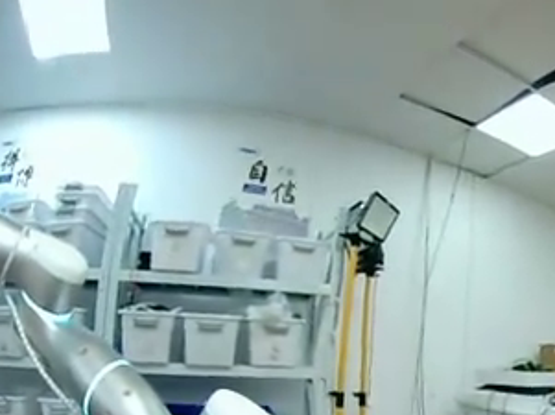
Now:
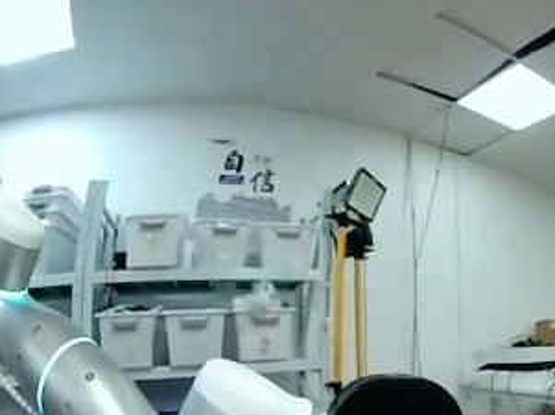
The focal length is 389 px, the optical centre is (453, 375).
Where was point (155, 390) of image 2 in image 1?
[169, 383]
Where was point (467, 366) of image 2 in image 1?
[468, 384]
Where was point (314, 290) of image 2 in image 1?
[324, 304]
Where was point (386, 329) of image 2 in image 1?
[392, 343]
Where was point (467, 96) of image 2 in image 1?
[485, 122]
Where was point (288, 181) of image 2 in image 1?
[308, 194]
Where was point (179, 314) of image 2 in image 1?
[197, 317]
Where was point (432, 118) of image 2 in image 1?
[452, 141]
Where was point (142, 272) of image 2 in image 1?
[165, 274]
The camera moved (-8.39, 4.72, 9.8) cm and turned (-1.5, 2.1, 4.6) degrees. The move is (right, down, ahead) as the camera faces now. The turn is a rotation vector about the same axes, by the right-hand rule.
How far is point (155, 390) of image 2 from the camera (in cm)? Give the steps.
Match in image 1: (169, 383)
Lens distortion: too large to triangulate
Depth ~ 154.2 cm
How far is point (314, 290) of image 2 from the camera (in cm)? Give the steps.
Match in image 1: (324, 304)
Lens distortion: too large to triangulate
Depth ~ 175.4 cm
